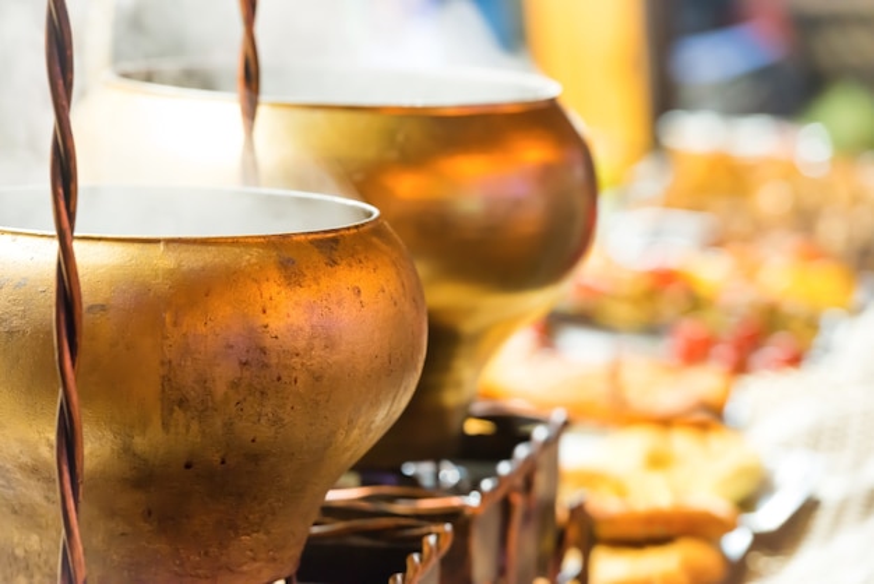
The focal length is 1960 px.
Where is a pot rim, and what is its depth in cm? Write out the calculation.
Position in the image: (390, 104)
Edges: (105, 78), (557, 95)
Size in the image = sqrt((557 - 105)**2 + (95 - 78)**2) = 452 px
Physical size ~ 25.5 cm
Depth = focal length * physical size / size in the image = 1960 * 25.5 / 452 = 110.6 cm
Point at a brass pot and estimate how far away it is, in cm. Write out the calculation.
Position in the image: (400, 161)
Edges: (110, 77), (571, 266)
Size in the image = sqrt((571 - 110)**2 + (266 - 77)**2) = 498 px
Physical size ~ 25.4 cm
Depth = focal length * physical size / size in the image = 1960 * 25.4 / 498 = 100.0 cm
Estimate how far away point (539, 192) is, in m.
1.012
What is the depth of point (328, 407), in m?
0.815
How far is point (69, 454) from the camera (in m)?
0.756
